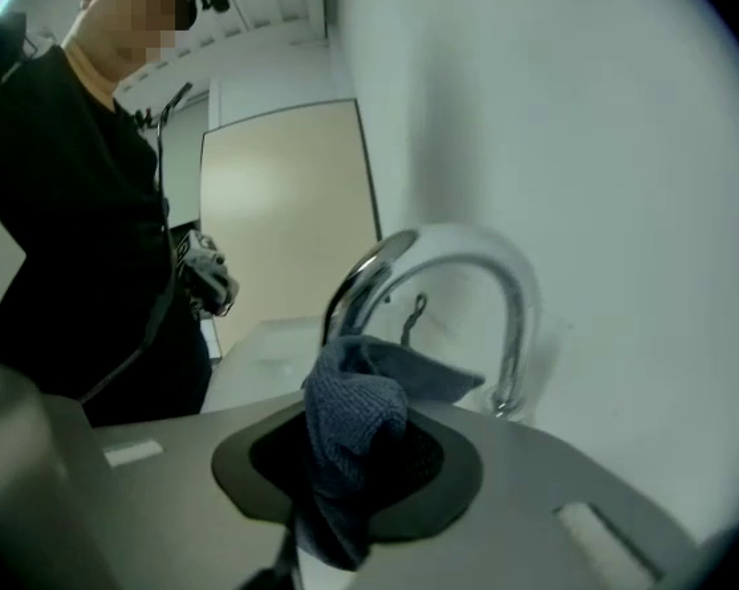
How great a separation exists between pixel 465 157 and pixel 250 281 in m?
1.033

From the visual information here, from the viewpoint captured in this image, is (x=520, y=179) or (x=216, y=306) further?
(x=216, y=306)

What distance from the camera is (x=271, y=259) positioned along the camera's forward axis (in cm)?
92.3

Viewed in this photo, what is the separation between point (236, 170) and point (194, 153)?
1.109 metres

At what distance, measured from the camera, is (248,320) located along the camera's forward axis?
956mm

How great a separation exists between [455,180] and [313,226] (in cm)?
77.5

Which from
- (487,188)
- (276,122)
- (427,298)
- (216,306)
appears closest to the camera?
(487,188)

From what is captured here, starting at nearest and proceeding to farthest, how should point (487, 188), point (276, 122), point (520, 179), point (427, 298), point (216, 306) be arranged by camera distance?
point (520, 179)
point (487, 188)
point (216, 306)
point (427, 298)
point (276, 122)

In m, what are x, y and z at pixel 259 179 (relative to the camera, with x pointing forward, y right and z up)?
(0.859, -0.567, 0.603)

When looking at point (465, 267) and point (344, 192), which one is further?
point (344, 192)

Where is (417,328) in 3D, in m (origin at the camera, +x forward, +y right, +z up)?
(0.500, 0.121, -0.084)

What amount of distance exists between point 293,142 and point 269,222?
17.91 inches

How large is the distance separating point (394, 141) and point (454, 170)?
0.323m

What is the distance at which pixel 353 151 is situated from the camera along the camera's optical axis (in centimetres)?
88.0

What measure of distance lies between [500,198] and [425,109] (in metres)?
0.256

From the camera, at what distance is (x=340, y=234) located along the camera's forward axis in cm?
92.6

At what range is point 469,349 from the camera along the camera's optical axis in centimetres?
32.6

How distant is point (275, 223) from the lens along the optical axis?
0.901m

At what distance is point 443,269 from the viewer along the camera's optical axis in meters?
0.385

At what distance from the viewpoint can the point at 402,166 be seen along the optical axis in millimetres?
473

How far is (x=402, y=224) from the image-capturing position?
580 mm

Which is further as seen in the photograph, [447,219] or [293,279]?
[293,279]

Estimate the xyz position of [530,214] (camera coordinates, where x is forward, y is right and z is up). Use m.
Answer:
(0.165, 0.163, 0.080)
